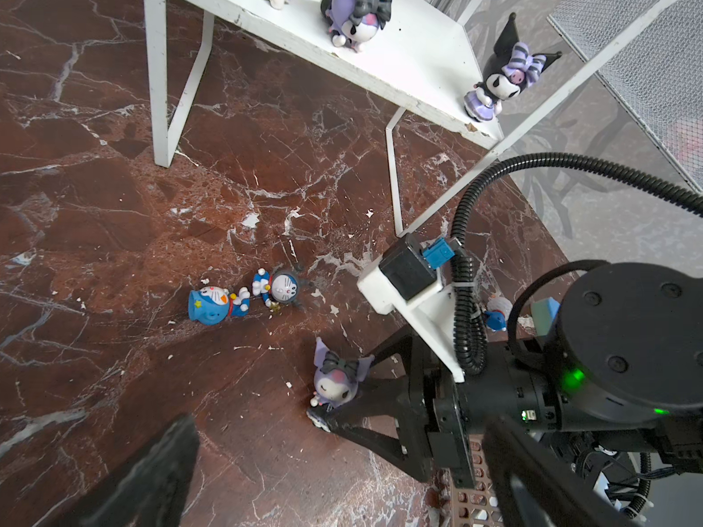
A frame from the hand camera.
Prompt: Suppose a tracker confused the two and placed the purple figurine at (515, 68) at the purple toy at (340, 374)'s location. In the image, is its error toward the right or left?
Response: Left

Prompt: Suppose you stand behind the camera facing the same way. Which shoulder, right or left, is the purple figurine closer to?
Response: Right

